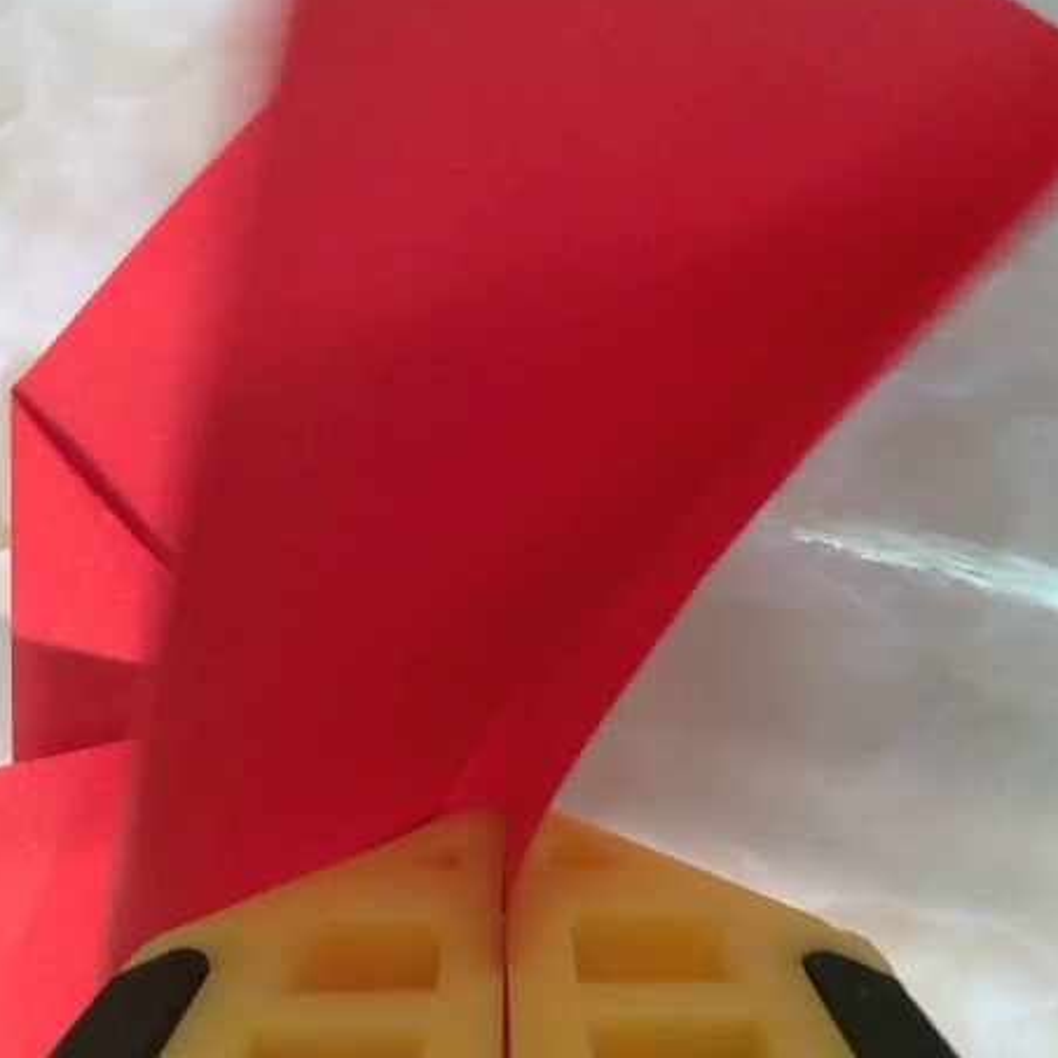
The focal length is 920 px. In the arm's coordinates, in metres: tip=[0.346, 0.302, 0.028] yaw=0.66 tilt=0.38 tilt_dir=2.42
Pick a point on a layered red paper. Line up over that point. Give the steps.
Layered red paper: pixel (389, 455)
Going straight down, the gripper lands at: (518, 816)
Offset right in the image ≈ -0.015 m
Offset up in the image ≈ 0.041 m
Image right, in the arm's axes = (cos(yaw), sin(yaw)) = (cos(0.66), sin(0.66)) = (0.790, 0.613)
Image up, in the arm's axes = (-sin(yaw), cos(yaw)) = (-0.613, 0.790)
Move = offset right × image right + offset up × image up = -0.015 × (0.790, 0.613) + 0.041 × (-0.613, 0.790) = (-0.037, 0.023) m
Goal = tip + move = (0.346, 0.302) + (-0.037, 0.023) = (0.309, 0.325) m
Length of the move = √((-0.037)² + 0.023²) = 0.044 m
Lined up before moving (within 0.02 m)? 0.044 ≥ 0.02, so no
